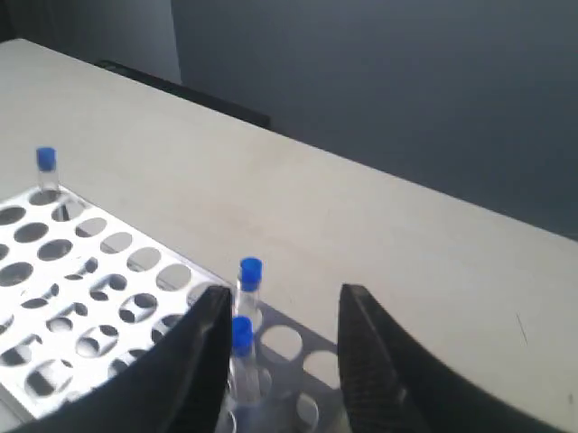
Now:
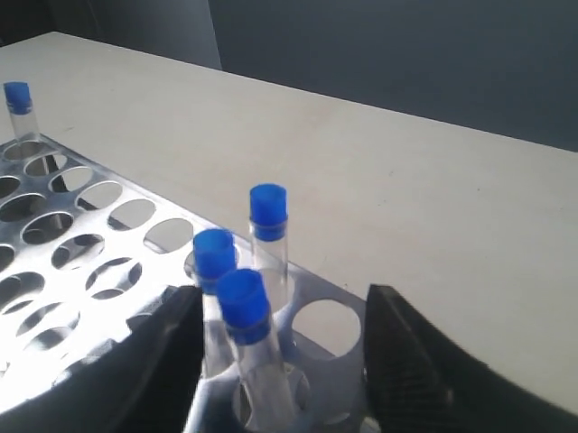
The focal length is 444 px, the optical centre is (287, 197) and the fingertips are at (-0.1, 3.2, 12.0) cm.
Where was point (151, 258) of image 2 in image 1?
[163, 294]
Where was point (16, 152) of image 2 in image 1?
[39, 199]
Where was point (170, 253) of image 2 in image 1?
[177, 291]
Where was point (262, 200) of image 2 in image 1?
[247, 269]
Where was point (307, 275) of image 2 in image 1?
[269, 309]
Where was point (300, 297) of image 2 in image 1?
[265, 322]
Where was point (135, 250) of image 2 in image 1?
[151, 287]
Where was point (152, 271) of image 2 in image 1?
[165, 303]
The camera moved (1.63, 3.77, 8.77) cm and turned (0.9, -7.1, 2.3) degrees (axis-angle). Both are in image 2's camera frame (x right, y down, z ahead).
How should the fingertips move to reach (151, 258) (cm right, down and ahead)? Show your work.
In image 1: (163, 294)
Lens distortion: small
With the camera's turn undone = (163, 294) rotated by (-0.9, 7.1, -2.3) degrees = (224, 302)
Parallax in x = 224 − 151 = 73 px
Pixels from centre = 224 − 287 = -63 px
Depth = (focal length × move right − pixels from centre × move ahead) / parallax = (444 × 1.63 − (-63) × 8.77) / 73 = (723.72 − (-552.51)) / 73 = 1276.23 / 73 = 17.5 cm
Right of the camera = (x − centre x) × depth / focal length = (151 − 287) × 17.5 / 444 = -5.4 cm
Down from the camera = (y − centre y) × depth / focal length = (258 − 197) × 17.5 / 444 = 2.4 cm
From the fingertips = (right, down, depth) − fingertips = (-5.4, 2.4, 17.5) − (-0.1, 3.2, 12.0) = (-5.3, -0.8, 5.5) cm
Would the fingertips close on that exact spot? no
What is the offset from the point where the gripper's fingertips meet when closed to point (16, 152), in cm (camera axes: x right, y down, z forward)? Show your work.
In image 1: (39, 199)
Lens distortion: small
With the camera's turn undone = (39, 199) rotated by (-0.9, 7.1, -2.3) degrees = (107, 214)
Parallax in x = 107 − 16 = 91 px
Pixels from centre = 107 − 287 = -180 px
Depth = (focal length × move right − pixels from centre × move ahead) / parallax = (444 × 1.63 − (-180) × 8.77) / 91 = (723.72 − (-1578.6)) / 91 = 2302.32 / 91 = 25.3 cm
Right of the camera ≈ -15.3 cm
Down from the camera ≈ -2.5 cm
From the fingertips = (right, down, depth) − fingertips = (-15.3, -2.5, 25.3) − (-0.1, 3.2, 12.0) = (-15.2, -5.7, 13.3) cm
Would the fingertips close on that exact spot? no
